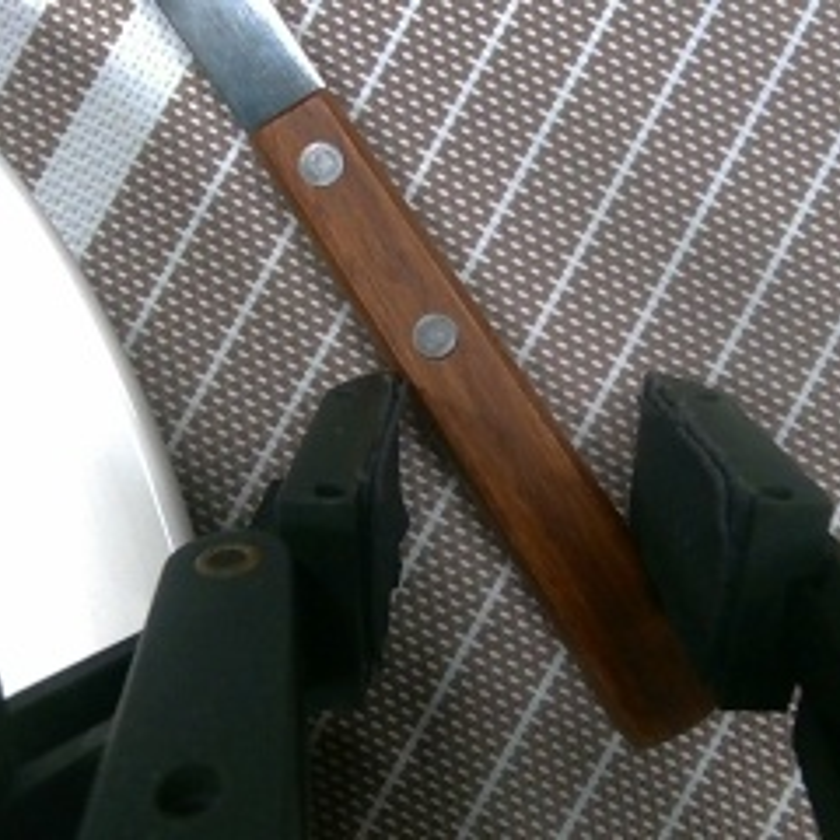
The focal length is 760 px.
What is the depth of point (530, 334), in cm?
11.2
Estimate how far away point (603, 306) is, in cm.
11.2
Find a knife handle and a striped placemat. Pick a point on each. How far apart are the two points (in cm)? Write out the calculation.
Knife handle: at (544, 498), depth ~ 9.3 cm
Striped placemat: at (838, 204), depth ~ 11.2 cm
Offset in the image plane ~ 6.2 cm
Depth offset = 11.2 - 9.3 = 1.9 cm
Straight-line distance = sqrt(offset in the image plane**2 + depth offset**2) = sqrt(6.2**2 + 1.9**2) = 6.5 cm
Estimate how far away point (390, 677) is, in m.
0.112
